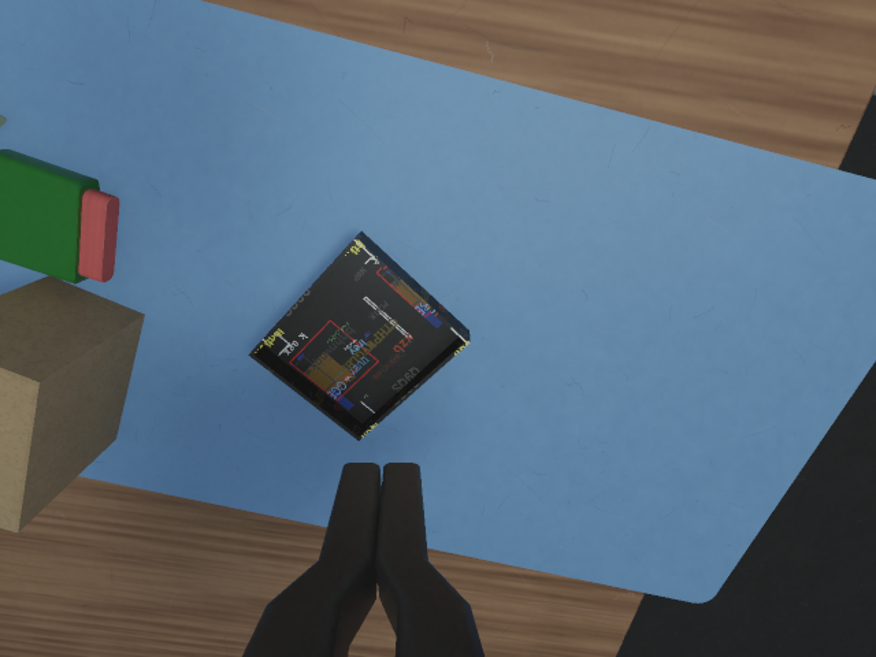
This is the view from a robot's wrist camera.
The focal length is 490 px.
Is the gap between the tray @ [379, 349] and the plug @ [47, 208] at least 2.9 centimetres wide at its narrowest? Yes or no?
yes

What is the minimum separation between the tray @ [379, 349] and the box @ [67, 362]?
about 4.8 centimetres

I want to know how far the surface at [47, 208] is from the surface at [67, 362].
about 5.8 centimetres

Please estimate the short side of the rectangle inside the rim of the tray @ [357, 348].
about 5.6 centimetres

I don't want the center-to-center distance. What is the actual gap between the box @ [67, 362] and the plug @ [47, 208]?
about 0.5 centimetres

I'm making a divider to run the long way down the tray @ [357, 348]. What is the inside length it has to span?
about 6.4 centimetres

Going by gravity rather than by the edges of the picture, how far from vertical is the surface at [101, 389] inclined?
about 0 deg

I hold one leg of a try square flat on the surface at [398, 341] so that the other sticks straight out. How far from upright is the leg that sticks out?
about 0 deg

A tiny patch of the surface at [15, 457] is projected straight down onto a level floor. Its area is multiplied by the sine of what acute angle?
about 90 deg

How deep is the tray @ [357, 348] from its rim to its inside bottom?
about 1.0 centimetres

